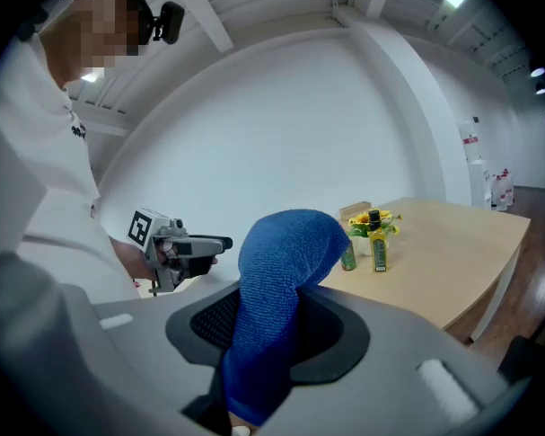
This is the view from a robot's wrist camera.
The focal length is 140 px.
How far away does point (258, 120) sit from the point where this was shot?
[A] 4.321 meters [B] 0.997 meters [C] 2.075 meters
B
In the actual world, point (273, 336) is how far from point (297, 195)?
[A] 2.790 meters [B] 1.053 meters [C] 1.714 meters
B
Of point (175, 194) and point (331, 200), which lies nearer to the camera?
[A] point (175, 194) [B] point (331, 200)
B
